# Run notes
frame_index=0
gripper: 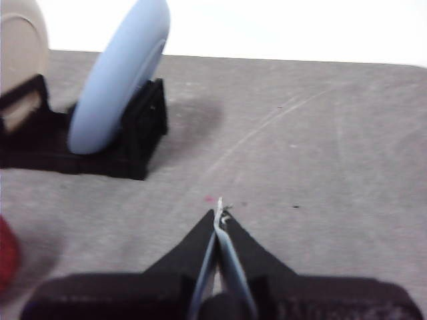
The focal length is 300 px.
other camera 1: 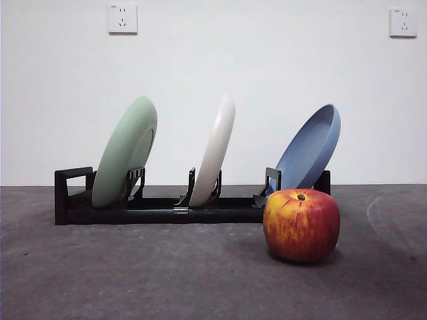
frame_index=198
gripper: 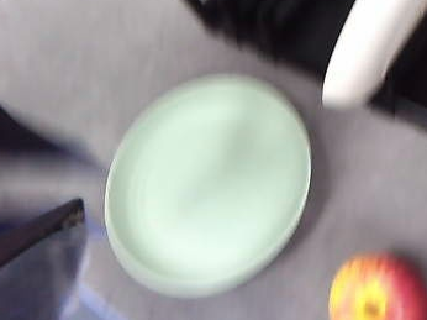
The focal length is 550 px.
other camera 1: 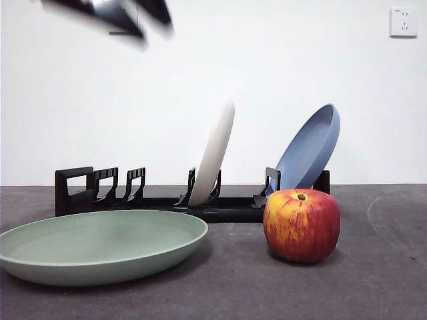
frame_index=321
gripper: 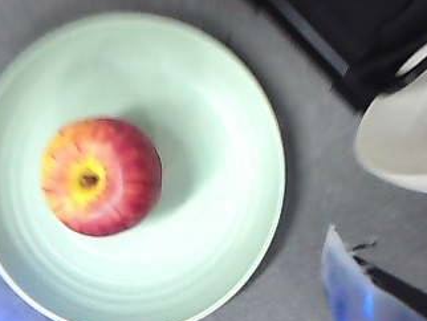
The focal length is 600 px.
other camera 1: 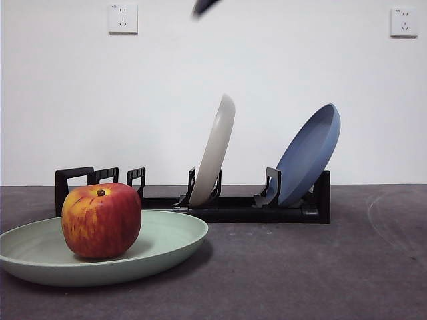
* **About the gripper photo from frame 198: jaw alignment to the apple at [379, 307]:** 6.3 centimetres right; 18.7 centimetres down
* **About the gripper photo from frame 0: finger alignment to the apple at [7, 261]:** 15.7 centimetres left; 7.9 centimetres down
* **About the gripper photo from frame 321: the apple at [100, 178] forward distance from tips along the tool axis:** 18.8 centimetres
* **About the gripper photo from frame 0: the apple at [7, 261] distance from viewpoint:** 22.3 centimetres
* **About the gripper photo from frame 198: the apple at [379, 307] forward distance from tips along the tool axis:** 18.5 centimetres
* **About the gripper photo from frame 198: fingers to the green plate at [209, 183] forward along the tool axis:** 34.2 centimetres
